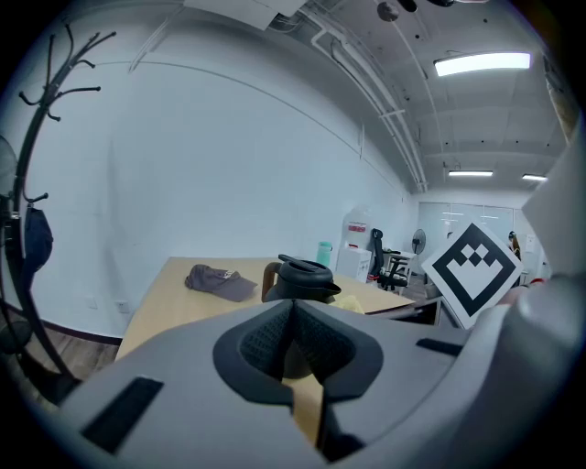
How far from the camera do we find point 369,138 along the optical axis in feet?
6.267

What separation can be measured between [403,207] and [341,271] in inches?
122.51

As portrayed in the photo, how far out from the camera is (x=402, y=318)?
0.331 ft

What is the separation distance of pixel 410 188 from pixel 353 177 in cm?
362.7

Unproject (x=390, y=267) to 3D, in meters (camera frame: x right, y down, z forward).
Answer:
(1.753, 0.630, 2.182)

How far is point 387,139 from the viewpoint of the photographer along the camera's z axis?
233.4 cm

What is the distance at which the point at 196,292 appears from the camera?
1.466 feet

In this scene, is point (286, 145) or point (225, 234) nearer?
point (225, 234)

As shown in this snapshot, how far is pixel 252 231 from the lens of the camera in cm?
103.1

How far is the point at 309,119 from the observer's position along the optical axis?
1.215 metres

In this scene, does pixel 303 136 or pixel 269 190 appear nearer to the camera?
pixel 269 190

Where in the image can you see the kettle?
(299, 278)

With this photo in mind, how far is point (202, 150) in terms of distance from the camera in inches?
29.83

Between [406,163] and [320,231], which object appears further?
[406,163]

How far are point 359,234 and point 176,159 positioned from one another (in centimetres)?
180.4

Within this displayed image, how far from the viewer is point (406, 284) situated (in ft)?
5.445

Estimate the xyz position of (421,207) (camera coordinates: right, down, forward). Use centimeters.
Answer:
(413.2, -80.2, 351.7)

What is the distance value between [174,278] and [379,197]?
2809 millimetres
